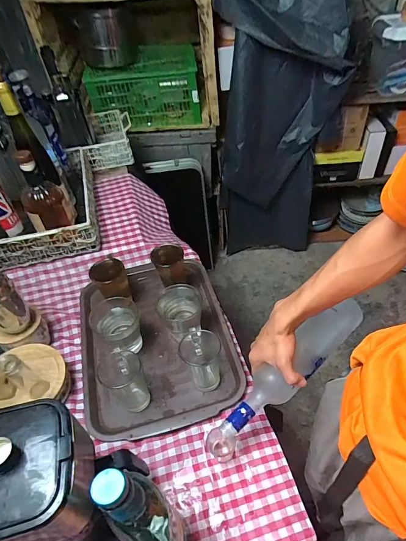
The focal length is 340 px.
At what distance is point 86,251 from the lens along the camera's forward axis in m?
0.885

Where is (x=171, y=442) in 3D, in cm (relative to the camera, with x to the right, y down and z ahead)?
(-5.3, 30.3, 56.0)

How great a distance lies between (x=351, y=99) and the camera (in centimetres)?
138.8

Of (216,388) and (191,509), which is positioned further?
(216,388)

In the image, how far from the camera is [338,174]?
1.611 metres

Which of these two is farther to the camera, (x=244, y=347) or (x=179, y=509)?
(x=244, y=347)

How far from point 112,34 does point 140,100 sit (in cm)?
19.9

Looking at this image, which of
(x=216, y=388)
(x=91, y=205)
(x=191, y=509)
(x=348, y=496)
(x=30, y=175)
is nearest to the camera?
(x=348, y=496)

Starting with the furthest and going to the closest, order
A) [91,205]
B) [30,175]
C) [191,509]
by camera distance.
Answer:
[91,205] → [30,175] → [191,509]

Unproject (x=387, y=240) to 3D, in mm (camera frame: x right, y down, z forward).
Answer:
(236, -34, 426)

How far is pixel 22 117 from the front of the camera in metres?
0.813

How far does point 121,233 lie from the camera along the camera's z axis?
3.089 ft

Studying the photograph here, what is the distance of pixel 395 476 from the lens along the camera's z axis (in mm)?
301

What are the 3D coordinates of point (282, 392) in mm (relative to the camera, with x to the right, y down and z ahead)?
(131, 203, 525)

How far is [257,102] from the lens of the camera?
1.372 m

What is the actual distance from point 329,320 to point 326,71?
3.397 ft

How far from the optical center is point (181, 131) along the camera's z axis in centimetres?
146.0

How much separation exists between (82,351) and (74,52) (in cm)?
115.5

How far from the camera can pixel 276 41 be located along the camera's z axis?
120.9 cm

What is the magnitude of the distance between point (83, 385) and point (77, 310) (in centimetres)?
19.9

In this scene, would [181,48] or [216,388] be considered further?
[181,48]

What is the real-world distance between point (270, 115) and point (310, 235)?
0.711 meters

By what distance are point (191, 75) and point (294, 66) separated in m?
0.389
